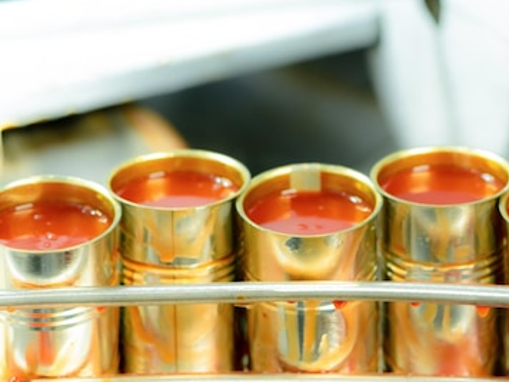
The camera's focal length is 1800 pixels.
* **the spot at [209, 262] distance from viewpoint:** 68.2 cm
* **depth reading for the spot at [136, 231]:** 67.8 cm
* **the tin can at [443, 252] depth estimate:** 67.7 cm
* **the spot at [166, 262] z-depth:** 67.8 cm
* **the spot at [421, 163] range from camera:** 72.1 cm
